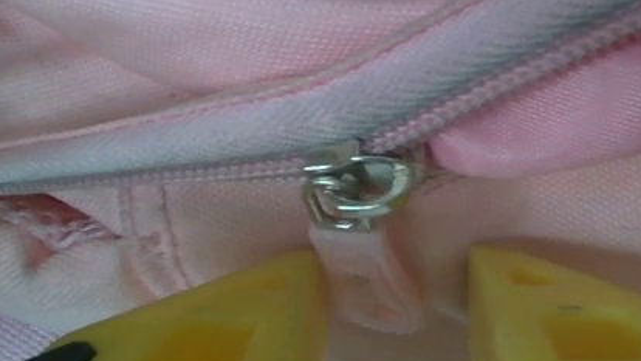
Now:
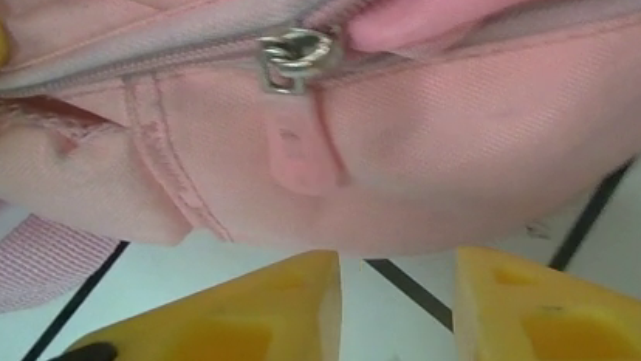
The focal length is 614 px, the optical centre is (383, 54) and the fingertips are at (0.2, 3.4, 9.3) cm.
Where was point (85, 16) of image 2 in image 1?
[67, 81]
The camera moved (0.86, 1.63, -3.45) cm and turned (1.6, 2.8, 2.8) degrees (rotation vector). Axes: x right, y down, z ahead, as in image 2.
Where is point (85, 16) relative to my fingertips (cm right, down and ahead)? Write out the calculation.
In image 1: (67, 81)
Lens distortion: small
With the camera's turn undone = (67, 81) rotated by (-1.6, -2.8, -2.8) degrees = (30, 116)
Disparity in y = 116 − 16 = 100 px
Pixels from centre = 116 − 54 = 62 px
Depth = (focal length × move down − pixels from centre × move ahead) ÷ disparity = (614 × 1.63 − 62 × (-3.45)) ÷ 100 = (1000.82 − (-213.9)) ÷ 100 = 1214.72 ÷ 100 = 12.1 cm
Right of the camera = (x − centre x) × depth ÷ focal length = (85 − 383) × 12.1 ÷ 614 = -5.9 cm
Down from the camera = (y − centre y) × depth ÷ focal length = (16 − 54) × 12.1 ÷ 614 = -0.7 cm
From the fingertips = (right, down, depth) − fingertips = (-5.9, -0.7, 12.1) − (0.2, 3.4, 9.3) = (-6.1, -4.1, 2.8) cm
If I closed now, would that point be between the fingertips? no
